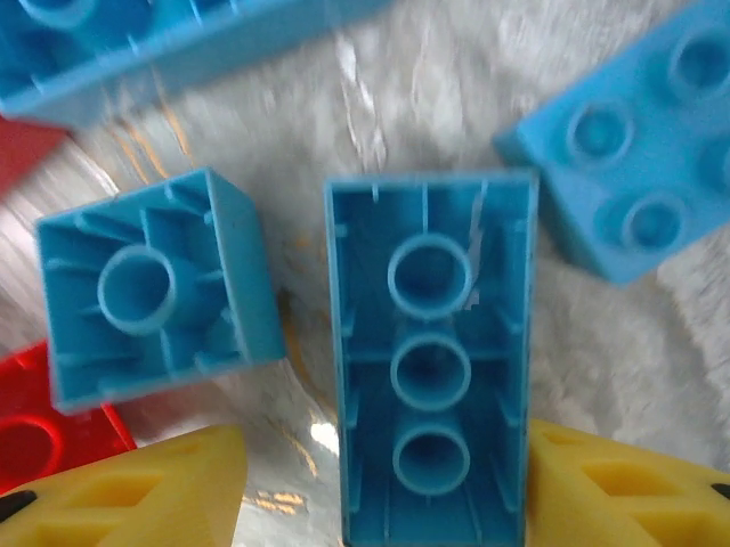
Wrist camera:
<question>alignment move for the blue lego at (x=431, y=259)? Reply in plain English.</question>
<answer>Needs 1.0 cm to the right and 4.1 cm up to point at the blue lego at (x=431, y=259).</answer>
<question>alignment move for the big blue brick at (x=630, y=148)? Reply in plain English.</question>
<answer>Needs 3.9 cm to the right and 6.1 cm up to point at the big blue brick at (x=630, y=148).</answer>
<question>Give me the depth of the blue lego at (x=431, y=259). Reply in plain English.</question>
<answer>Its depth is about 7.7 cm.</answer>
